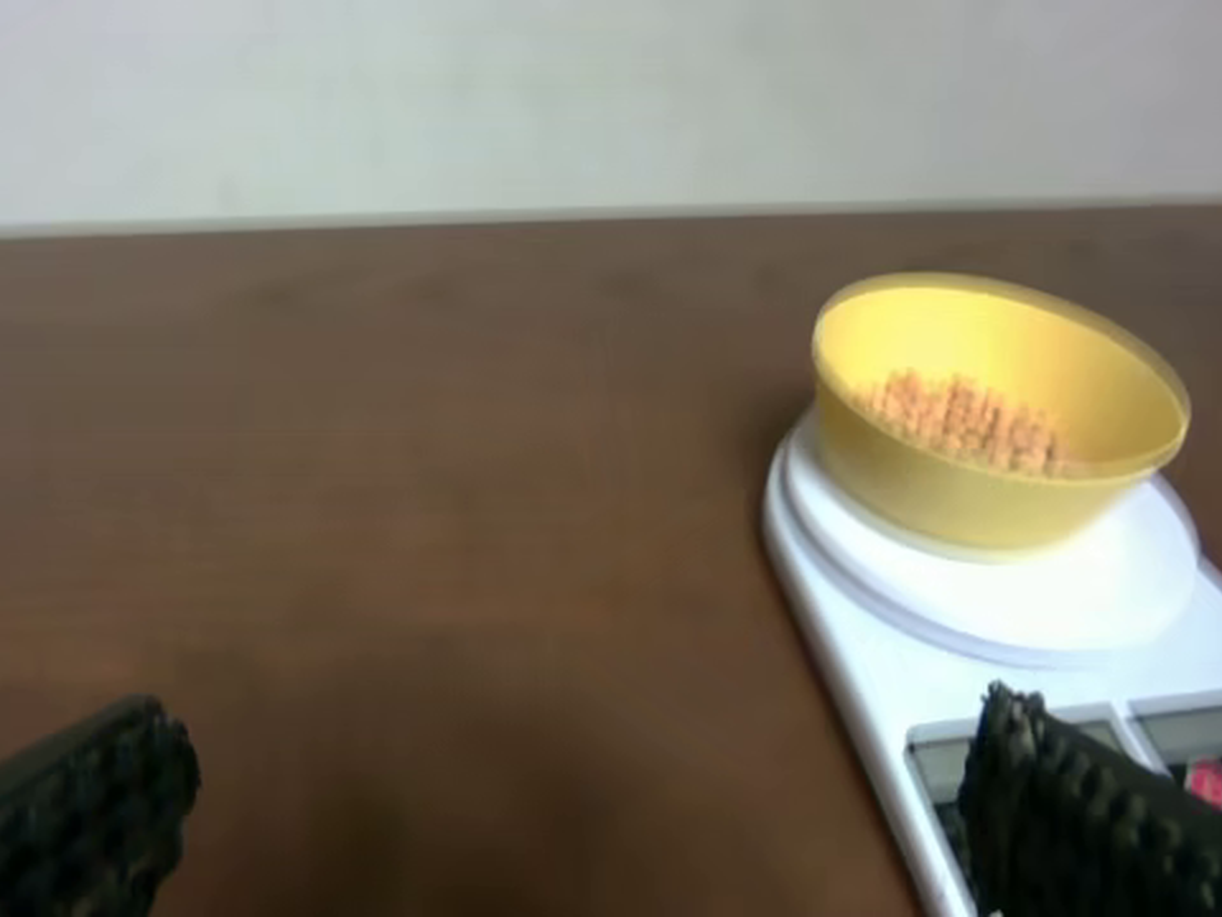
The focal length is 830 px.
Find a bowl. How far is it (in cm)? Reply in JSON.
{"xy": [940, 327], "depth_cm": 32.2}
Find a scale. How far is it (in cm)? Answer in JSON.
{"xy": [1103, 622], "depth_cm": 26.1}
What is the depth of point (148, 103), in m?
0.473
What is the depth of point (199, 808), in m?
0.227
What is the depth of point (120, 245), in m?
0.495
